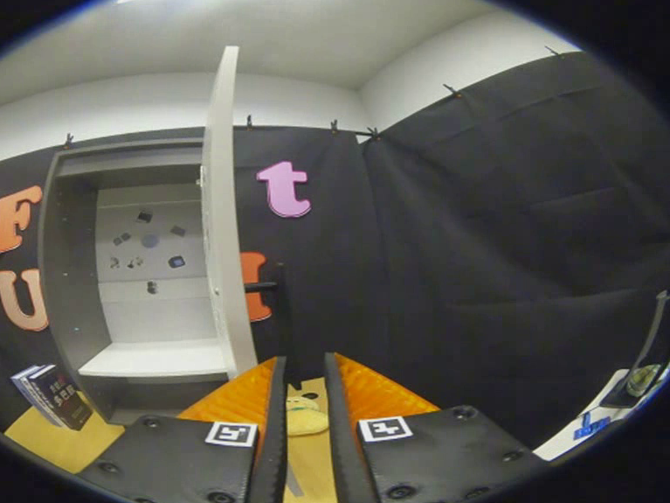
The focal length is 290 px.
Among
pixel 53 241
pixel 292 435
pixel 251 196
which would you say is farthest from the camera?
pixel 251 196

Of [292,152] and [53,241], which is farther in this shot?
[292,152]

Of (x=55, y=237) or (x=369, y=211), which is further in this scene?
(x=369, y=211)

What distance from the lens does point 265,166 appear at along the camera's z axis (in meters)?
1.117

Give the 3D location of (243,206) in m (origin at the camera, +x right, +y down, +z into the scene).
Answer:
(-0.349, -0.200, 1.050)

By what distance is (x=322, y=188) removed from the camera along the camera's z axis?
120.2 centimetres

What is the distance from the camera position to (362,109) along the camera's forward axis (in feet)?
7.057

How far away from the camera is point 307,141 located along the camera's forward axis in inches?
48.20

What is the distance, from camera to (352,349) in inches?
45.40

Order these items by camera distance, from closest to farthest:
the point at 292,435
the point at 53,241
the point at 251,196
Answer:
the point at 53,241
the point at 292,435
the point at 251,196

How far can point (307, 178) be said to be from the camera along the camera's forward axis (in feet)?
3.929

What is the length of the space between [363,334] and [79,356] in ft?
3.439

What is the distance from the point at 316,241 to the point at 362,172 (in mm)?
442

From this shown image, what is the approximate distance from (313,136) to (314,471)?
142.8cm

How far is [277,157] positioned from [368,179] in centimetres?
43.4

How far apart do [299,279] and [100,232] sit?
753mm

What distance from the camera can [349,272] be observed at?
3.904ft

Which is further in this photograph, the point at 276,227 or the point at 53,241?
the point at 276,227

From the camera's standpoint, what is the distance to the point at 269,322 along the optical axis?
1.015 metres

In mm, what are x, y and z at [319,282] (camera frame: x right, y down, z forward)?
(-62, 144, 1140)

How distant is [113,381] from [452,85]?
2246 millimetres

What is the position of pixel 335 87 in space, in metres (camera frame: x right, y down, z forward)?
(0.060, -1.629, 2.099)

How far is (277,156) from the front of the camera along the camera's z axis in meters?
1.148
